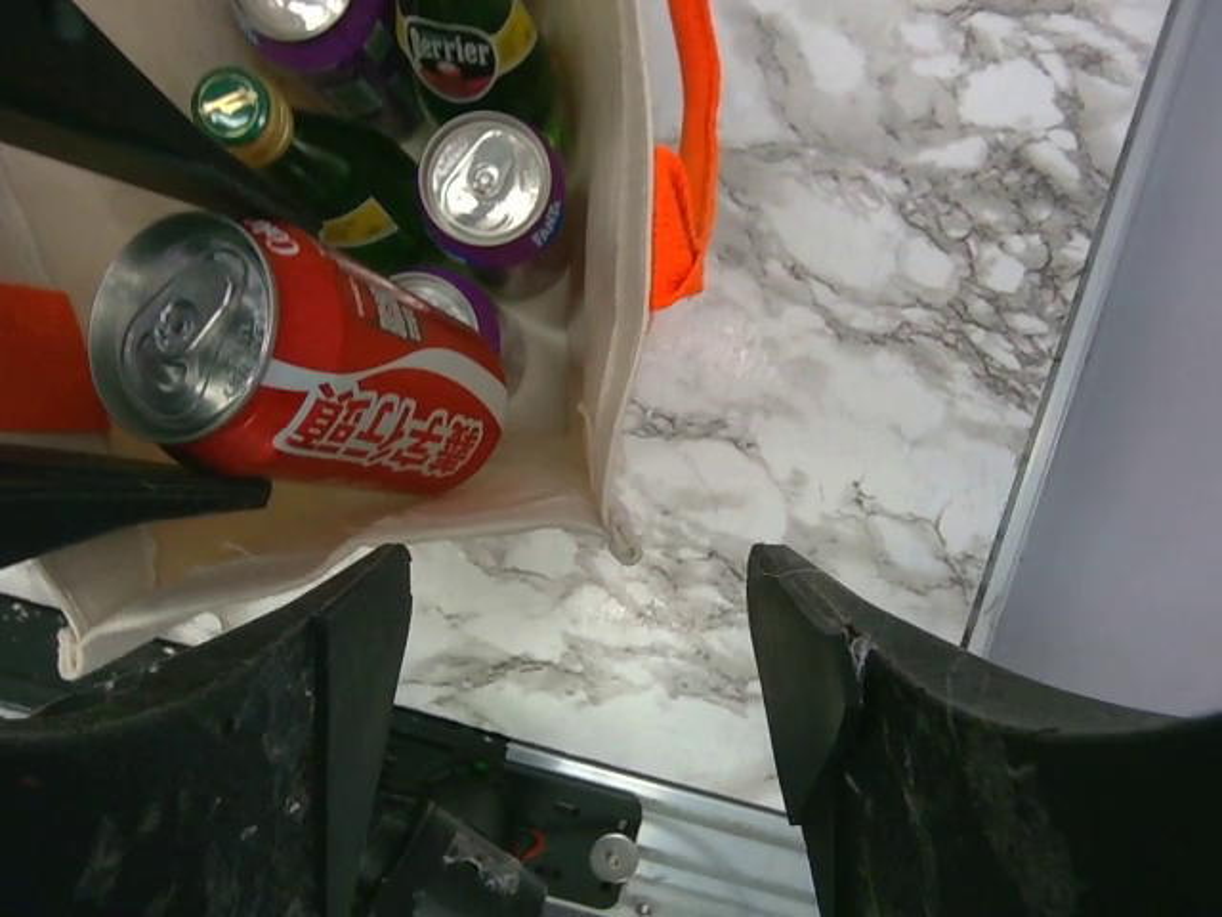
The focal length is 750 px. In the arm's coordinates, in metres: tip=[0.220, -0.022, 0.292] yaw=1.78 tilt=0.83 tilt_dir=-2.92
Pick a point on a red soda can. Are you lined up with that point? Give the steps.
Red soda can: pixel (249, 354)
Going straight down, the gripper lands at: (599, 466)
Error right in the image ≈ -0.073 m
Error up in the image ≈ 0.041 m
Image right, in the arm's axes = (cos(yaw), sin(yaw)) = (cos(1.78), sin(1.78)) = (-0.208, 0.978)
Image up, in the arm's axes = (-sin(yaw), cos(yaw)) = (-0.978, -0.208)
Move = error right × image right + error up × image up = -0.073 × (-0.208, 0.978) + 0.041 × (-0.978, -0.208) = (-0.025, -0.080) m
Goal = tip + move = (0.220, -0.022) + (-0.025, -0.080) = (0.195, -0.102) m
Length of the move = √((-0.025)² + (-0.080)²) = 0.084 m
Lined up (within 0.02 m)? 0.084 ≥ 0.02, so no
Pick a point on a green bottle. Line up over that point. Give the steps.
Green bottle: pixel (340, 167)
Going straight down, the gripper lands at: (599, 466)
Error right in the image ≈ -0.099 m
Error up in the image ≈ 0.126 m
Image right, in the arm's axes = (cos(yaw), sin(yaw)) = (cos(1.78), sin(1.78)) = (-0.208, 0.978)
Image up, in the arm's axes = (-sin(yaw), cos(yaw)) = (-0.978, -0.208)
Move = error right × image right + error up × image up = -0.099 × (-0.208, 0.978) + 0.126 × (-0.978, -0.208) = (-0.103, -0.123) m
Goal = tip + move = (0.220, -0.022) + (-0.103, -0.123) = (0.117, -0.145) m
Length of the move = √((-0.103)² + (-0.123)²) = 0.160 m
Lined up already (within 0.02 m)? 0.160 ≥ 0.02, so no
